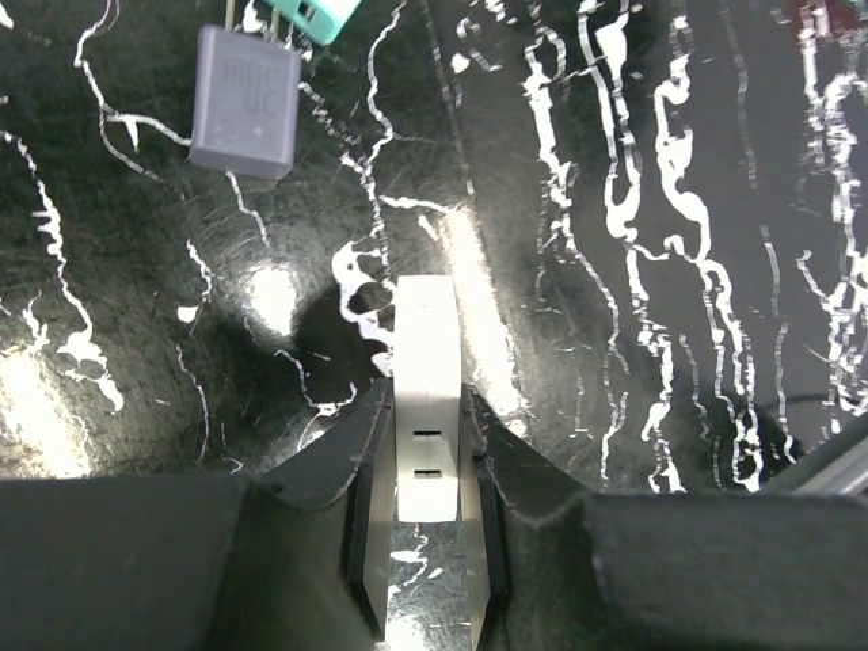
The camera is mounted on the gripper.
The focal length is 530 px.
Suppose the image is a map with north at the bottom. Is the white socket block at (427, 339) north of the grey plug?
(a) yes
(b) no
Answer: a
Going from the bottom of the image toward the top, which do you get to later: the white socket block at (427, 339) or the grey plug?
(a) the white socket block
(b) the grey plug
Answer: b
Someone named the side of the grey plug that the white socket block at (427, 339) is on and got it wrong. Which side did they name, left or right?
(a) right
(b) left
Answer: b
To line the white socket block at (427, 339) up horizontally with the grey plug in the image, which way should it slide, right or left?
(a) left
(b) right
Answer: a
